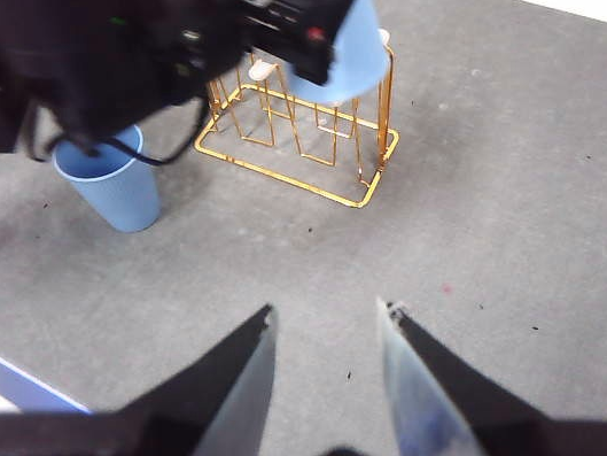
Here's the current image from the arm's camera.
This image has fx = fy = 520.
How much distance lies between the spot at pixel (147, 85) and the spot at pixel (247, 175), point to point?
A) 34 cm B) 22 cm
A
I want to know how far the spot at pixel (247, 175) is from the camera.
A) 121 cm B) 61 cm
B
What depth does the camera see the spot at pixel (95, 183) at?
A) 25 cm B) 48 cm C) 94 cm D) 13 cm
B
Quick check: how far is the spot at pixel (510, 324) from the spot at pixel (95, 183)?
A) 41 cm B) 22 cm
A
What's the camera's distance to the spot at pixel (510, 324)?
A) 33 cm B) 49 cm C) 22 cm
B
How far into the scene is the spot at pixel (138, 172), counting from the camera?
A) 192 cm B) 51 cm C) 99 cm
B
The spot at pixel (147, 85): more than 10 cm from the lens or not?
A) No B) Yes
B
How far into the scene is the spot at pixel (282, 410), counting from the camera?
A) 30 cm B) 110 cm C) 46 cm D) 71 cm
C
